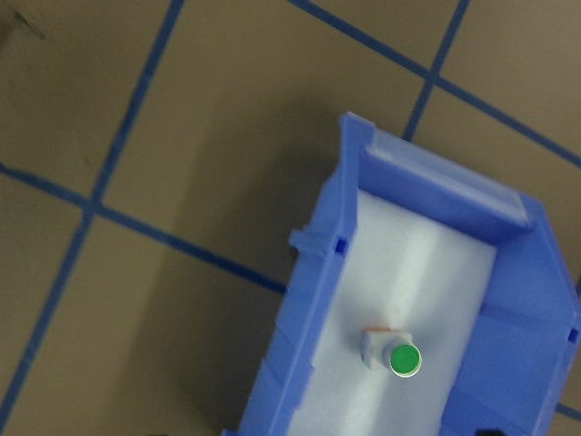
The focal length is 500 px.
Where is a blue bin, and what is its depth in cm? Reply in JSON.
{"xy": [311, 322], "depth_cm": 33.3}
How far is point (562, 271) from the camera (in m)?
0.411
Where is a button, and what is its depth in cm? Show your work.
Position in the image: (396, 357)
Edge pixels: (405, 343), (405, 377)
Apparent span = 377 - 343 = 34 px
Actual span ~ 3.0 cm
Depth = focal length * actual span / apparent span = 500 * 3.0 / 34 = 44.1 cm
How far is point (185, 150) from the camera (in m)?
0.436
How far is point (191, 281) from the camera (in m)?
0.446
